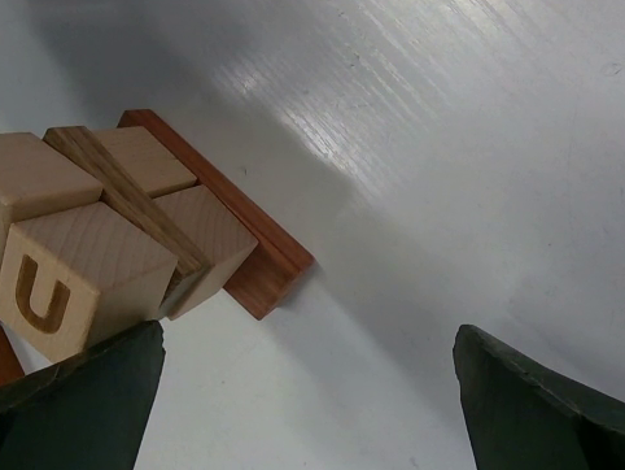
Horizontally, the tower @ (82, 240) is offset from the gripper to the left.
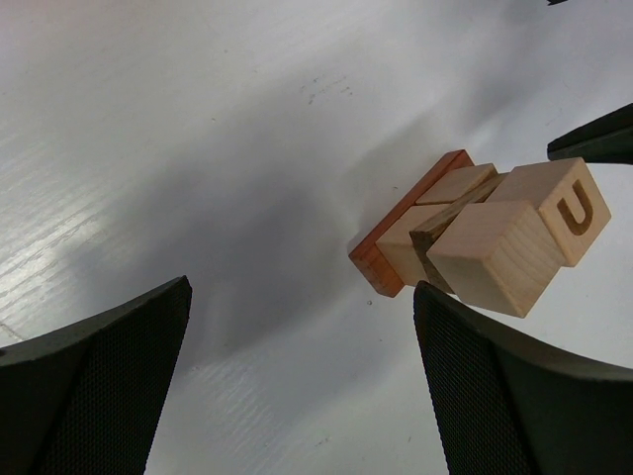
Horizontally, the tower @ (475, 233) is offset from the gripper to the right.
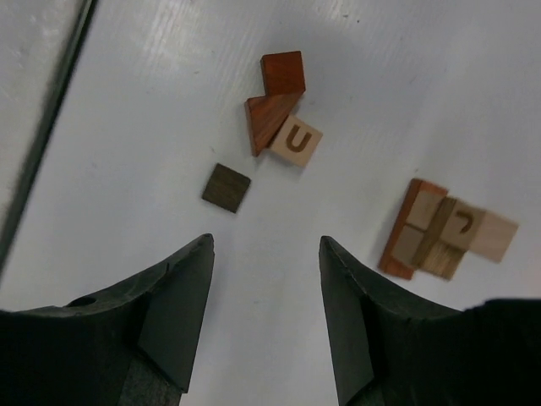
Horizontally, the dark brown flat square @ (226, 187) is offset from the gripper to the left.
